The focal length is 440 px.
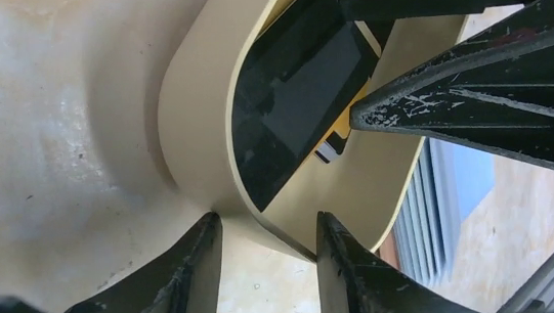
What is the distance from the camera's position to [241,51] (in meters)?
0.116

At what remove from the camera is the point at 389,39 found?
22.5 centimetres

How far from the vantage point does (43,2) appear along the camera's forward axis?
121 mm

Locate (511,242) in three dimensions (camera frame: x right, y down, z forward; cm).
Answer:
(22.9, 8.5, 43.3)

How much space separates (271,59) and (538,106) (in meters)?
0.091

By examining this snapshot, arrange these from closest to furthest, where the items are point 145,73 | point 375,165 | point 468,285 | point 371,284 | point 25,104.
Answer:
point 371,284
point 25,104
point 145,73
point 375,165
point 468,285

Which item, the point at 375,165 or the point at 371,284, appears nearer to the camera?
the point at 371,284

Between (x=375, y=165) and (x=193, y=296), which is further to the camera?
(x=375, y=165)

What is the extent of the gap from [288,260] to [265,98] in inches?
3.07

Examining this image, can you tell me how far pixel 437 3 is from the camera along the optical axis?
0.614ft

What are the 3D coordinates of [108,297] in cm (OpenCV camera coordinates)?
(-3.0, 2.5, 7.8)

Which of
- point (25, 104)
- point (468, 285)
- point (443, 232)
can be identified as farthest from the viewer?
point (468, 285)

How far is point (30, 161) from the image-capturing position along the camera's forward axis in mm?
121

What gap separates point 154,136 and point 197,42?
1.42 inches

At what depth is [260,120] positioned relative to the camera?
165 mm

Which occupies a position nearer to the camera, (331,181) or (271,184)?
(271,184)

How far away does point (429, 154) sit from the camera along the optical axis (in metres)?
0.249

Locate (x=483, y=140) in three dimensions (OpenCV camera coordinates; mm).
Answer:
(72, -6, 157)

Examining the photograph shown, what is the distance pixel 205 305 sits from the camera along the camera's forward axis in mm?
108

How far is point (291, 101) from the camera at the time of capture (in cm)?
17.7

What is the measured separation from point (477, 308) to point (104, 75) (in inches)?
14.56

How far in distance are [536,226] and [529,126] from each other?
0.403 meters

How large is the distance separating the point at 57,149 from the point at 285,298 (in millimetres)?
121
